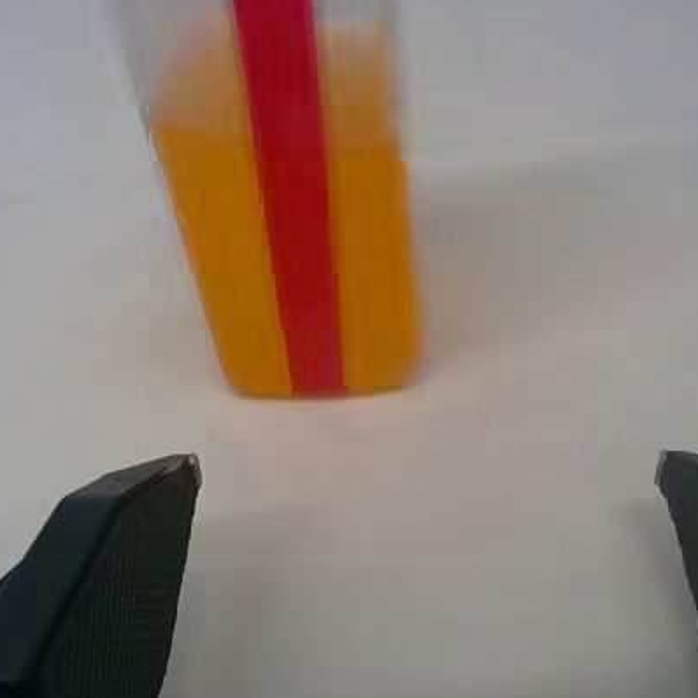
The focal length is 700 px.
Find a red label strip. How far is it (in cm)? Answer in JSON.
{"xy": [274, 20], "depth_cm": 9.7}
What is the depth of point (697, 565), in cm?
8.9
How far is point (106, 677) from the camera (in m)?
0.067
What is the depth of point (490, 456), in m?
0.124
